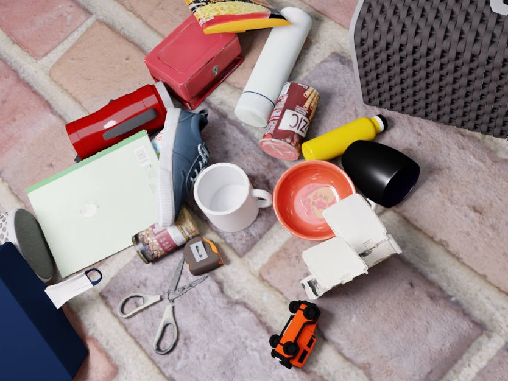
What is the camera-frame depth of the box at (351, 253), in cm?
78.7
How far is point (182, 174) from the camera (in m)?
0.911
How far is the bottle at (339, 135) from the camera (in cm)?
93.0
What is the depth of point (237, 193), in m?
0.882
